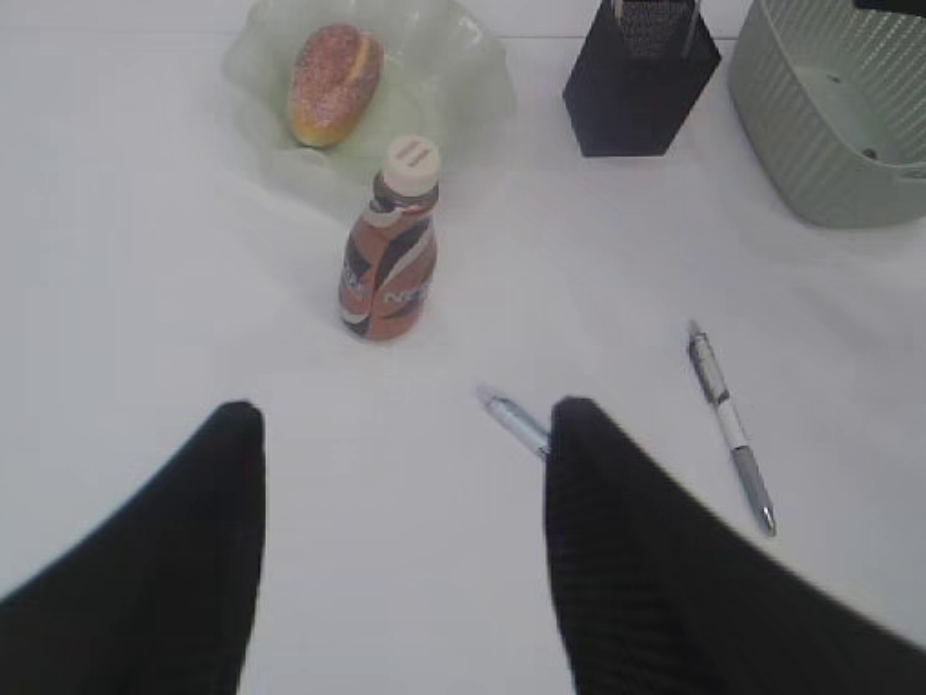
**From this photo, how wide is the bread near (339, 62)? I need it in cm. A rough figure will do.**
Edge to edge, the bread near (339, 62) spans 6 centimeters.

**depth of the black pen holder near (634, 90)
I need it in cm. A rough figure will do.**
The black pen holder near (634, 90) appears at a camera distance of 66 centimeters.

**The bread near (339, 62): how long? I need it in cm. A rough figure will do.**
In the real world, the longest dimension of the bread near (339, 62) is about 10 centimeters.

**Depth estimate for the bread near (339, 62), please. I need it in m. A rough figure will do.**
Relative to the camera, the bread near (339, 62) sits at a depth of 0.66 meters.

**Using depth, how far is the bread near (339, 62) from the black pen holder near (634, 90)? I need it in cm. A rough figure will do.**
From the bread near (339, 62) to the black pen holder near (634, 90) it is 22 centimeters.

